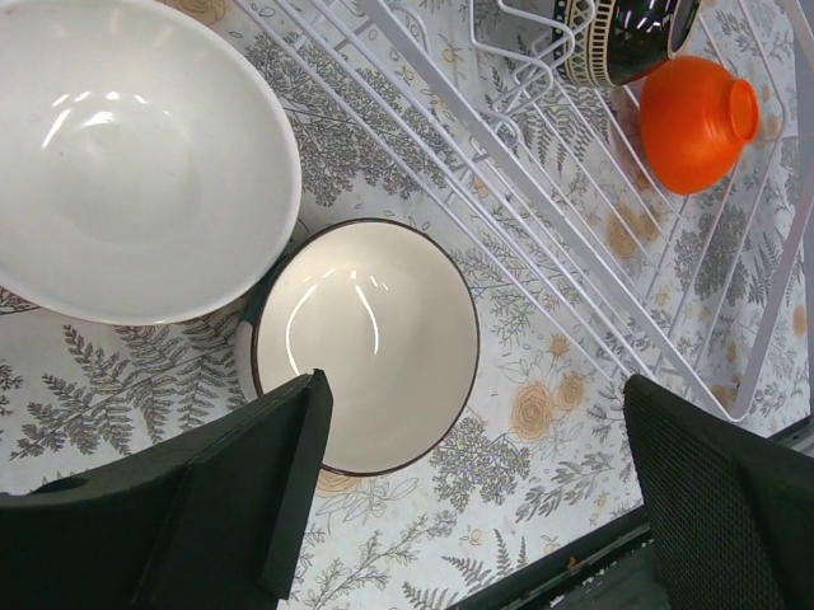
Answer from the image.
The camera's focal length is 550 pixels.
**Question:** Which direction, left or right, aligns the end effector with the white bowl at column 360, row 310?
[A] left
[B] right
**Answer:** [A] left

**Question:** Is the black bowl at column 637, row 32 leftwards compared to the claw?
[A] Yes
[B] No
**Answer:** [B] No

**Question:** Is the pointing axis of your fingers within 4 cm of the dish rack at column 445, row 142?
[A] Yes
[B] No
**Answer:** [B] No

